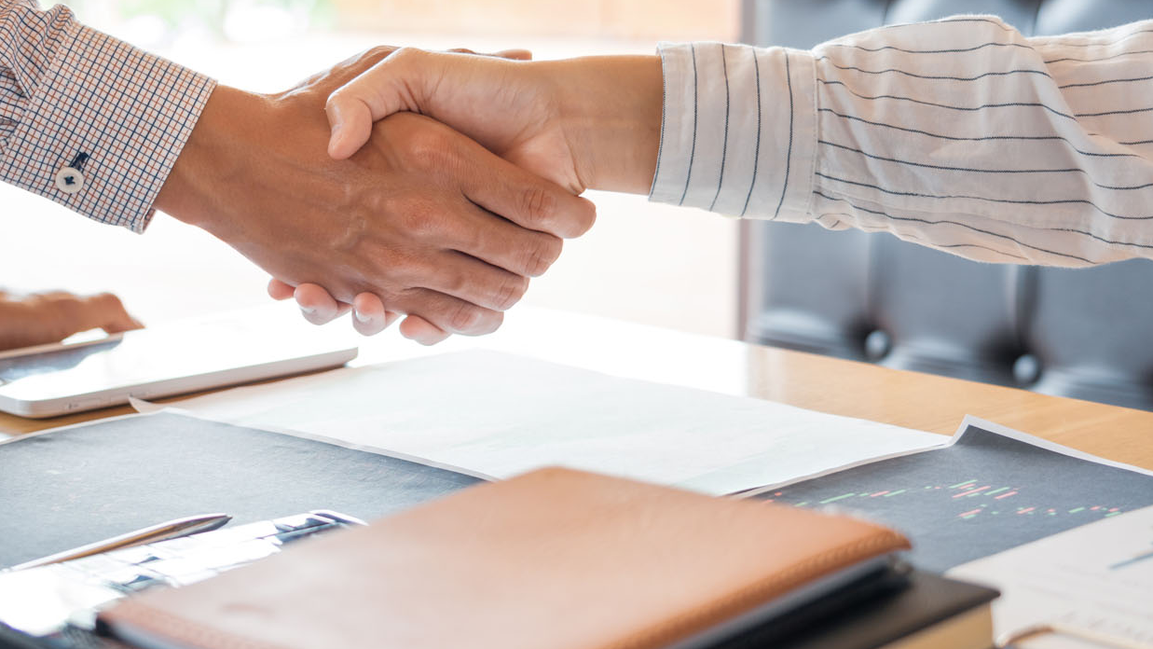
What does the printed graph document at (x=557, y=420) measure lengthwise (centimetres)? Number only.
29.4
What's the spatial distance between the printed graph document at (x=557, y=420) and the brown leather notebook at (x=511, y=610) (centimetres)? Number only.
36.8
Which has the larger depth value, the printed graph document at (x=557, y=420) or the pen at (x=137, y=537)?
printed graph document
